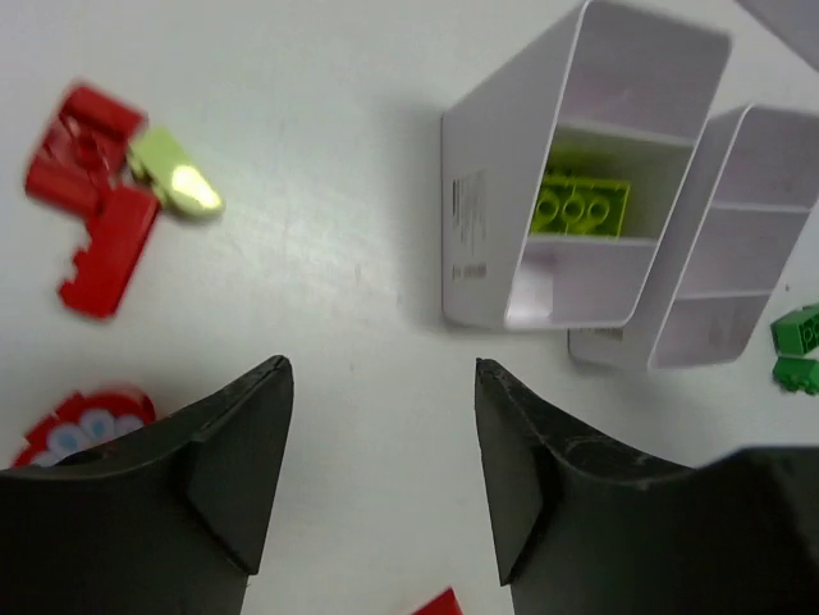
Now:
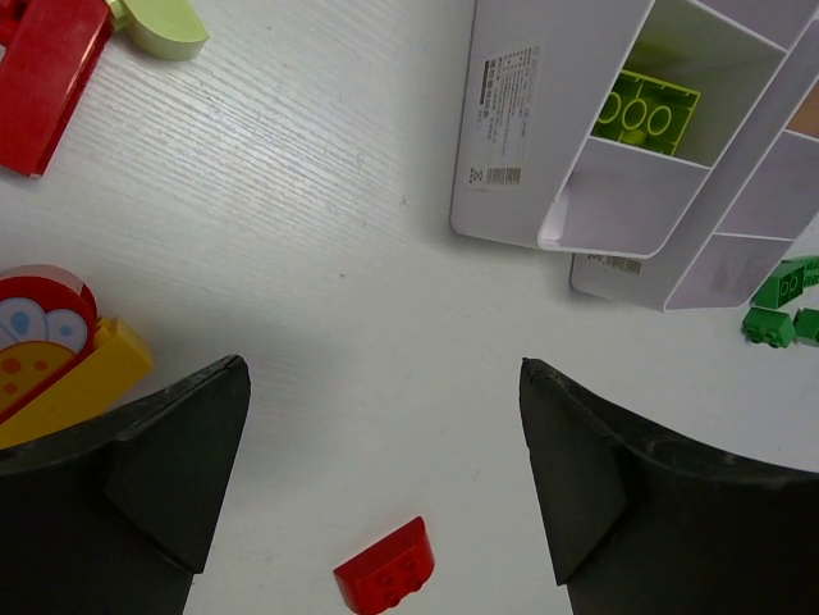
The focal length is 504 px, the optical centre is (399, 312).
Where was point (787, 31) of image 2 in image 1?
[690, 129]
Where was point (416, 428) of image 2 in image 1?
[436, 500]
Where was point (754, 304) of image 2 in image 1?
[780, 353]
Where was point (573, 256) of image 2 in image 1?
[568, 331]
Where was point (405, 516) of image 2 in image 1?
[436, 587]
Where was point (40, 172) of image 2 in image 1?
[112, 313]
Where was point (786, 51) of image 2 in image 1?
[695, 142]
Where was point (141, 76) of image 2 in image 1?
[182, 236]
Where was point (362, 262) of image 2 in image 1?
[368, 355]
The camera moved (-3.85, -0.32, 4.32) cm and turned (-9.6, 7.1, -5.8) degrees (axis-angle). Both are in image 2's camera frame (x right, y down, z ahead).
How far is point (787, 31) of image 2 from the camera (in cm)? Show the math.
In image 1: (690, 129)
Lens distortion: small
Without the rotation = (690, 129) rotated by (9.6, -7.1, 5.8) degrees = (650, 71)
Shift in x = 650 - 787 = -137 px
Pixels from centre = 650 - 399 = 251 px
Depth = (focal length * move right - pixels from centre * move ahead) / shift = (504 * (-3.85) - 251 * 4.32) / (-137) = (-1940.4 - 1084.32) / (-137) = -3024.72 / (-137) = 22.1 cm
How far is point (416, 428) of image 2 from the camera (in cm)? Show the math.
In image 1: (436, 500)
Lens distortion: small
Without the rotation = (436, 500) rotated by (9.6, -7.1, 5.8) degrees = (359, 408)
Shift in x = 359 - 416 = -57 px
Pixels from centre = 359 - 399 = -40 px
Depth = (focal length * move right - pixels from centre * move ahead) / shift = (504 * (-3.85) - (-40) * 4.32) / (-57) = (-1940.4 - (-172.8)) / (-57) = -1767.6 / (-57) = 31.0 cm
